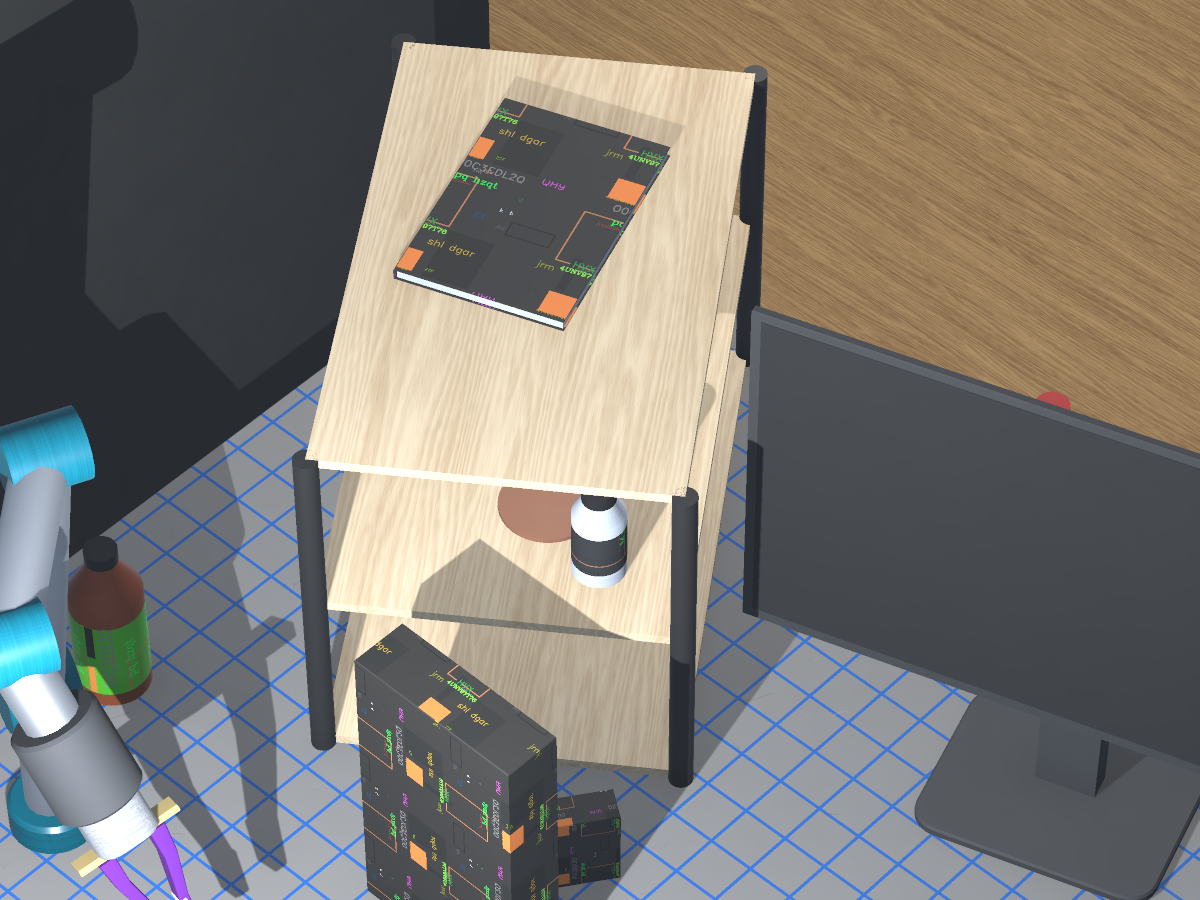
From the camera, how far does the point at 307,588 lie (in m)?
4.192

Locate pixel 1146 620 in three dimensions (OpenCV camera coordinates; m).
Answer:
(0.446, 0.139, 4.093)

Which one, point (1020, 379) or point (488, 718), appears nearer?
point (488, 718)

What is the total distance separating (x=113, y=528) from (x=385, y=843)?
0.510m

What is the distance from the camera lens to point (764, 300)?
18.478 feet

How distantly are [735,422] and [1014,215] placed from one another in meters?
1.203

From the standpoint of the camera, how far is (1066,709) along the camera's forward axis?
13.834 ft

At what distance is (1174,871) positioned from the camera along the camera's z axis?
4256 mm

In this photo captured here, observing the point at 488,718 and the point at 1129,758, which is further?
the point at 1129,758

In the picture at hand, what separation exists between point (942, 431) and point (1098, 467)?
13.5 centimetres

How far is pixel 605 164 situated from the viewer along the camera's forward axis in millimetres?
4307

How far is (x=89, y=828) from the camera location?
377.8cm

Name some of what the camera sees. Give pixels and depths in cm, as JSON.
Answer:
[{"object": "book", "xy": [532, 214], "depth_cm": 426.5}, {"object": "monitor", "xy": [991, 591], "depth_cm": 415.5}]

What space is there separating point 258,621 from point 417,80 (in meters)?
0.500

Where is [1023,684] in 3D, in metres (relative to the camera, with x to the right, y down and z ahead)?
(0.356, 0.197, 4.219)

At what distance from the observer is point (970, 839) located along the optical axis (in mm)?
4267

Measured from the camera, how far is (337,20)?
4575 millimetres

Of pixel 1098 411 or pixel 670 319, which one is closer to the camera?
pixel 670 319
